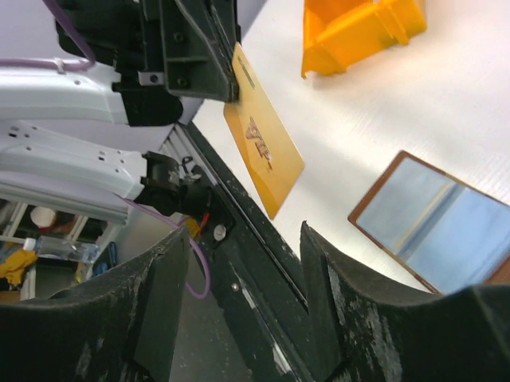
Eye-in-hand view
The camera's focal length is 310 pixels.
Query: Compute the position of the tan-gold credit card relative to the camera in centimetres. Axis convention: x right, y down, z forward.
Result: [0.7, -1.7, 15.3]
